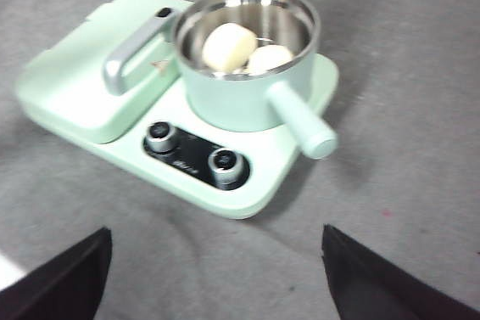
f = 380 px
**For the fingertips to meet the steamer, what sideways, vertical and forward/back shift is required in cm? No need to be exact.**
3 cm to the right, 0 cm up, 34 cm forward

